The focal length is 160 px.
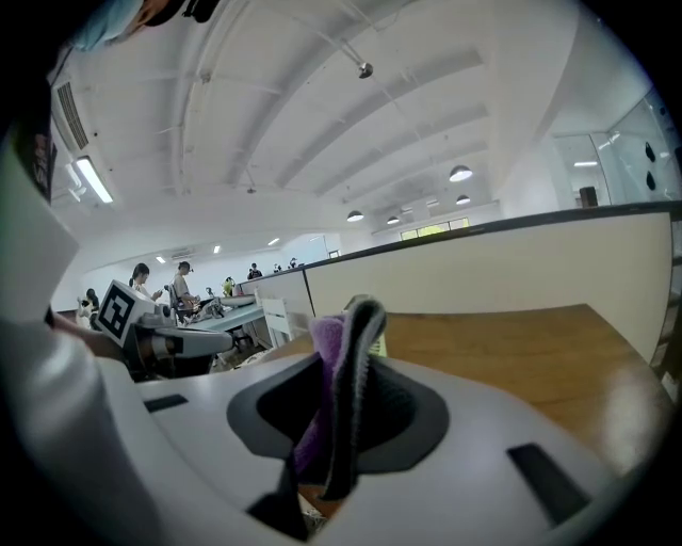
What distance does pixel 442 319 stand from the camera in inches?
19.00

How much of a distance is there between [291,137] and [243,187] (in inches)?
72.16

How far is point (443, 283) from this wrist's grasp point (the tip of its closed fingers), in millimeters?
534

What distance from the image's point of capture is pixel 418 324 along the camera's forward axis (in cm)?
49.9

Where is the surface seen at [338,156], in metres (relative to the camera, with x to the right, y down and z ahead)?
(-0.125, -2.986, 3.600)

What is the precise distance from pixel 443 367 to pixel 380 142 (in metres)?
4.62

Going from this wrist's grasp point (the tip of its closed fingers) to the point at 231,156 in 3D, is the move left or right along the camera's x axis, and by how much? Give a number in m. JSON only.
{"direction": "left", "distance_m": 2.319}

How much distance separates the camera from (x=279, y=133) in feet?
8.15

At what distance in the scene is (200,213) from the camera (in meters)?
3.05

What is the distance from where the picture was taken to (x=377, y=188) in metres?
4.99

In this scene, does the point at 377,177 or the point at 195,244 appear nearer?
the point at 195,244

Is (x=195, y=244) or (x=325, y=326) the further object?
(x=195, y=244)

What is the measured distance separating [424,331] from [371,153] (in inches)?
183.19

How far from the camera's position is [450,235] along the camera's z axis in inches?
18.56

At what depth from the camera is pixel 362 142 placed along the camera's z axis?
3239mm

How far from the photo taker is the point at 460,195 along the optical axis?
4.78 metres

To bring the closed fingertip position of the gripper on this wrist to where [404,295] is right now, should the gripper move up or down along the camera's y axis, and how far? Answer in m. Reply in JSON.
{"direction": "down", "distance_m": 0.040}

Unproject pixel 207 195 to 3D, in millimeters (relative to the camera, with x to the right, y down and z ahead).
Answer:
(-3337, -1885, 3022)

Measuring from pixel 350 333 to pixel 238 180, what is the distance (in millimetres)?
4594

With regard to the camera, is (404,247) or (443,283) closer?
(443,283)

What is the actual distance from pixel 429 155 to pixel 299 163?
11.866 feet

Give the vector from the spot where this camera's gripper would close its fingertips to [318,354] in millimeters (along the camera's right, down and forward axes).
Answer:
(-9, -1, -11)

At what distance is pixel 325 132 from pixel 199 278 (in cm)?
525.2

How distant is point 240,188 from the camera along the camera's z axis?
138.49 inches

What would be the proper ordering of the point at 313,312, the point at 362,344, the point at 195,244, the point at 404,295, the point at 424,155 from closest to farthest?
the point at 362,344, the point at 404,295, the point at 313,312, the point at 195,244, the point at 424,155

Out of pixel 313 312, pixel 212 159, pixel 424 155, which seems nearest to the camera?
pixel 313 312

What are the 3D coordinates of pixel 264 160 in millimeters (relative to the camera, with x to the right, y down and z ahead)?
(-1801, -2574, 3038)
